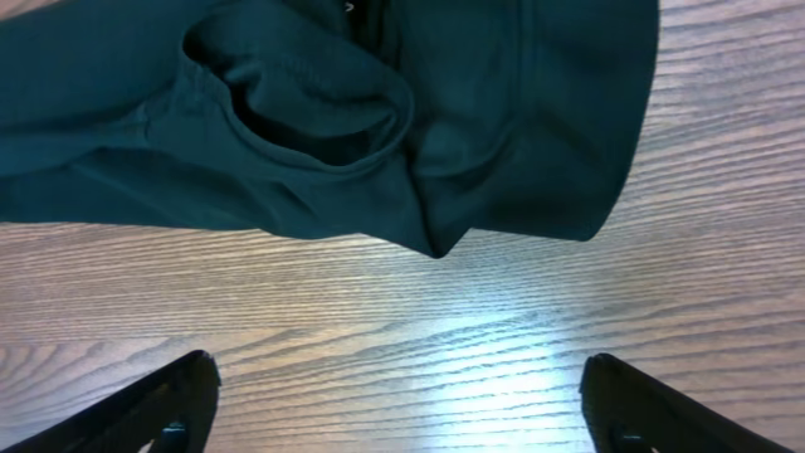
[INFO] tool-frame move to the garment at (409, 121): 0.5 centimeters to the right, 3.0 centimeters up, 15.2 centimeters forward
